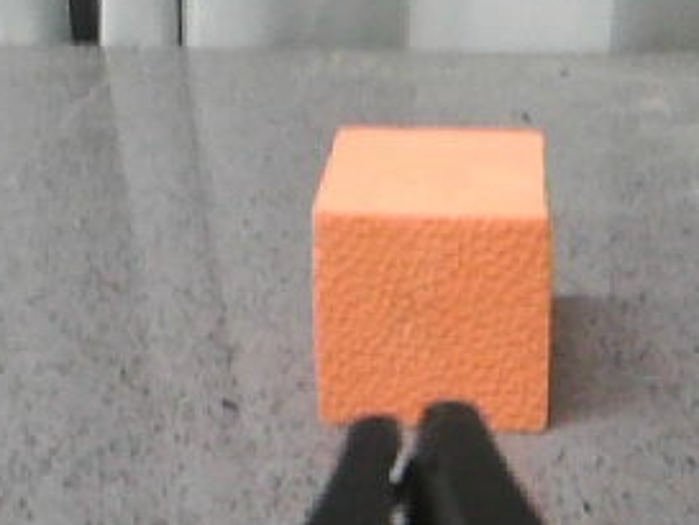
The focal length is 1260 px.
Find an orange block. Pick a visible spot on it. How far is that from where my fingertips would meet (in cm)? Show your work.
Where the fingertips would meet: at (441, 506), depth ≈ 11.7 cm
Orange block: at (431, 216), depth ≈ 30.4 cm
Forward = object depth - fingertip depth = 30.4 - 11.7 = 18.7 cm
Right of the fingertips ≈ 0.3 cm
Down from the fingertips ≈ -1.8 cm
Total distance = √(forward² + right² + down²) = √(18.7² + 0.3² + (-1.8)²) = 18.8 cm
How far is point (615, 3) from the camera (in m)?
0.662
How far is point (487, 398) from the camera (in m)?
0.320
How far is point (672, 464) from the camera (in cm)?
31.0
